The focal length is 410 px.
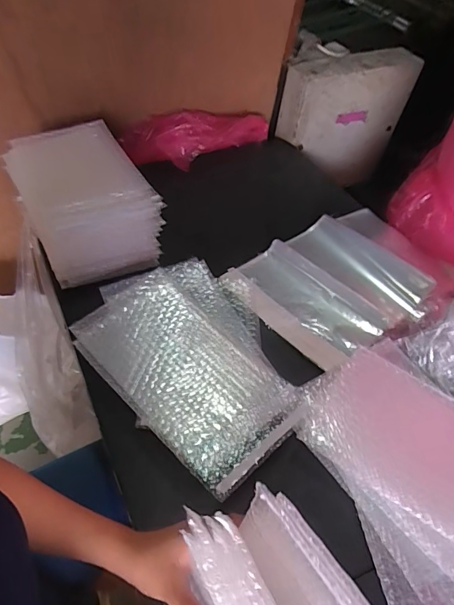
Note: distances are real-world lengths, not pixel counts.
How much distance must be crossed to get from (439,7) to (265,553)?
1.487 meters

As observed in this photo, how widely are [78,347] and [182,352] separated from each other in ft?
0.505

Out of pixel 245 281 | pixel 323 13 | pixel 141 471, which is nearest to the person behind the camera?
pixel 141 471

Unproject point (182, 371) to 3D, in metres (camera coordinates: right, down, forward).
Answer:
(-0.065, 0.099, 0.568)

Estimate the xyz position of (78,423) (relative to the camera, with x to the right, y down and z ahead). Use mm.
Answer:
(-332, 271, 864)

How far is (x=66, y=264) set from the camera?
2.205 feet

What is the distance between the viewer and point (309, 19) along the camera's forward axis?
1.171 metres

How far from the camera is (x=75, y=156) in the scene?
0.786 meters

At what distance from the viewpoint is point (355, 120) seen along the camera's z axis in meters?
1.166

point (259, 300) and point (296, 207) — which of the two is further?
point (296, 207)

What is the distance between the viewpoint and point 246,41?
100.6 centimetres

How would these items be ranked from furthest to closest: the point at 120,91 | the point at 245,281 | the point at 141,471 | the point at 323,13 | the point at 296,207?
the point at 323,13
the point at 120,91
the point at 296,207
the point at 245,281
the point at 141,471

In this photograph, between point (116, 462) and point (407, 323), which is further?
point (407, 323)

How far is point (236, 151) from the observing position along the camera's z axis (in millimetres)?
1060

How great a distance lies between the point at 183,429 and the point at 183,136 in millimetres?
743

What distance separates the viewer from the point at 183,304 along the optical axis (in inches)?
25.24

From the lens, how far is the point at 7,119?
2.848 feet

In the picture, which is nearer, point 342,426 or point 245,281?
point 342,426

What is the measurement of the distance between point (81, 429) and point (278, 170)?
75.2cm

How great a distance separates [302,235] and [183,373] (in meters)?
0.443

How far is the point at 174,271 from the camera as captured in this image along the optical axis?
72.3 cm

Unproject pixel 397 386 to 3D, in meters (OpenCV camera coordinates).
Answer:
(0.238, 0.122, 0.601)

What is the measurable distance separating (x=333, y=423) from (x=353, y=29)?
105.1cm
